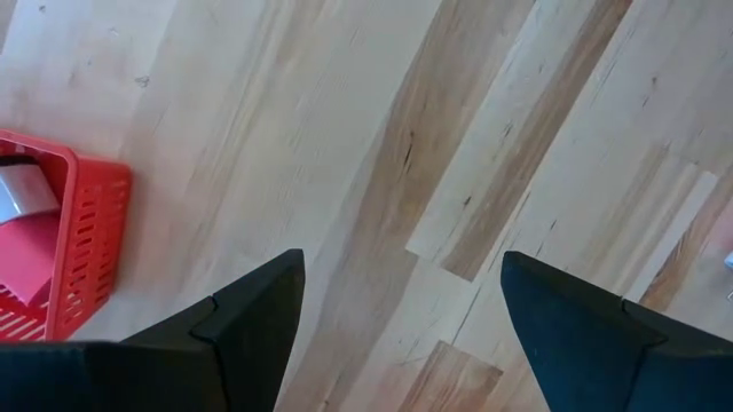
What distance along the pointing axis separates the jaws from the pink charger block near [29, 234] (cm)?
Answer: 8.9 cm in the pointing direction.
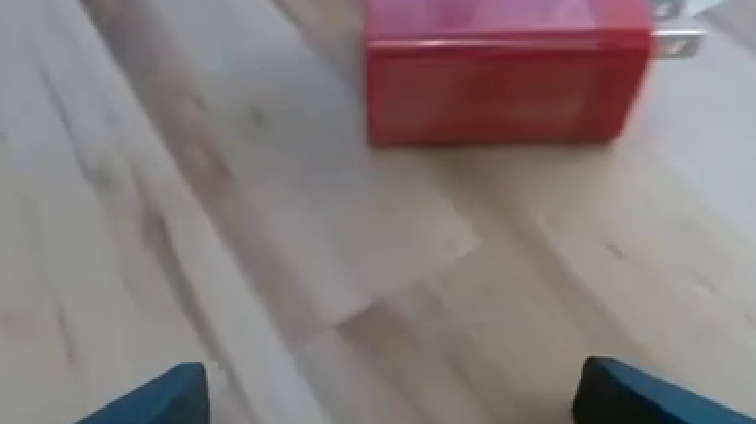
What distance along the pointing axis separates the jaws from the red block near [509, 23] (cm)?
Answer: 2.9 cm in the pointing direction.
